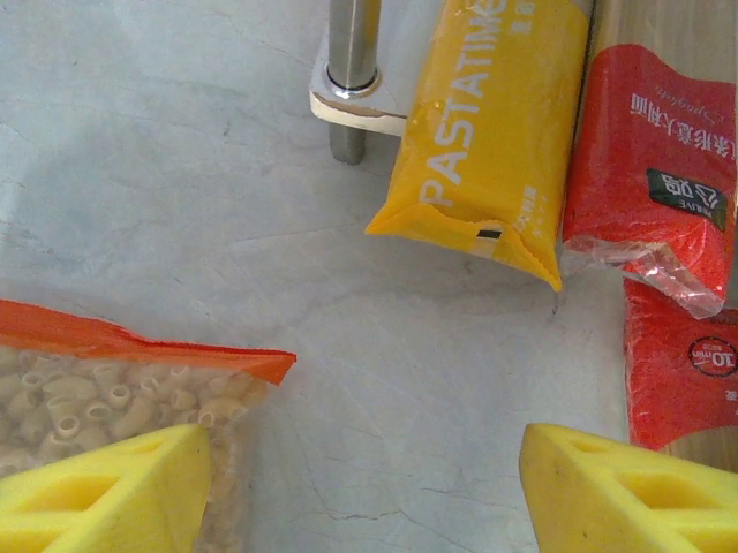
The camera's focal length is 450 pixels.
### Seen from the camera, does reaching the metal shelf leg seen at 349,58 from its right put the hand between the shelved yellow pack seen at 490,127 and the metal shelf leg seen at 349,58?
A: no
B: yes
B

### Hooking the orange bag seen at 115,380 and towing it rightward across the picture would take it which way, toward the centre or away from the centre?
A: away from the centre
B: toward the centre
B

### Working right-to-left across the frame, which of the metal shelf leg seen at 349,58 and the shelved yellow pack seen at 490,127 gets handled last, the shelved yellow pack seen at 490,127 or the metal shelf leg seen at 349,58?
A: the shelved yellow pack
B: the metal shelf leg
B

